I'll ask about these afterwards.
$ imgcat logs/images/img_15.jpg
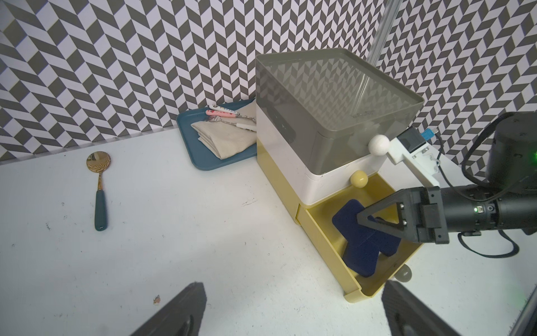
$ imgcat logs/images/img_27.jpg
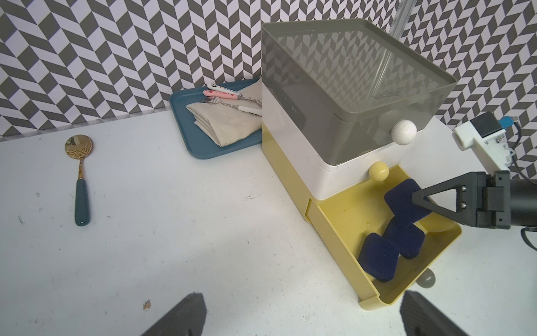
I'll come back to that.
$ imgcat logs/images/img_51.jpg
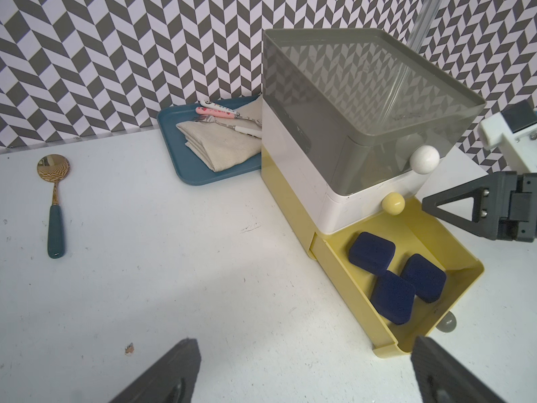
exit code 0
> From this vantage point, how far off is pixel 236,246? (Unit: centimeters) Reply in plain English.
35.7 cm, roughly.
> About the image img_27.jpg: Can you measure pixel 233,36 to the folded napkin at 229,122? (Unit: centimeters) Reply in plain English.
They're about 20.0 cm apart.
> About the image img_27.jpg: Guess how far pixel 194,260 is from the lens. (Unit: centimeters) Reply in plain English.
Close to 32.1 cm.
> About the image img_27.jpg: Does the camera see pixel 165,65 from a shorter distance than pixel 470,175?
no
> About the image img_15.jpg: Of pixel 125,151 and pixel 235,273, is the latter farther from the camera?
no
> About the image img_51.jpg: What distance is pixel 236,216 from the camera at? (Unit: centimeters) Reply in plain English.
39.0 cm, roughly.
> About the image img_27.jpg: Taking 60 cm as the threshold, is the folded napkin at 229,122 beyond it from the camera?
no
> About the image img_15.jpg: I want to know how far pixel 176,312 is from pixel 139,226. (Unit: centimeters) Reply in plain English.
About 35.3 cm.
